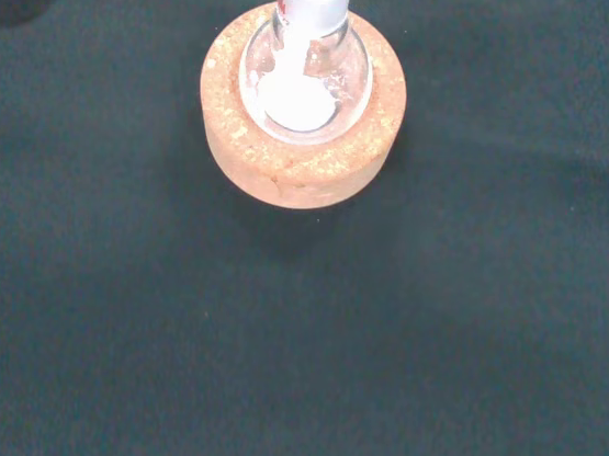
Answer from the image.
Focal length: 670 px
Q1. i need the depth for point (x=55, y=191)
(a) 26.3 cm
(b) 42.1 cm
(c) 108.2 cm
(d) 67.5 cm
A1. a

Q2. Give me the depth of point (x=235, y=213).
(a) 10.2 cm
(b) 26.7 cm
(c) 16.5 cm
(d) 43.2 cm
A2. b

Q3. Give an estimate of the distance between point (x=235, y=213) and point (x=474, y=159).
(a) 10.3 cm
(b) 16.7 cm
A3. a

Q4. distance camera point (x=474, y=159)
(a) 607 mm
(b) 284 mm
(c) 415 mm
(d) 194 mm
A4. b

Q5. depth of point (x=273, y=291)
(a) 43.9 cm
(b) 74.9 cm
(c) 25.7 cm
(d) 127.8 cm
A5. c

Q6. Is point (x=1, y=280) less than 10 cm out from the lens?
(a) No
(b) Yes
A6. a

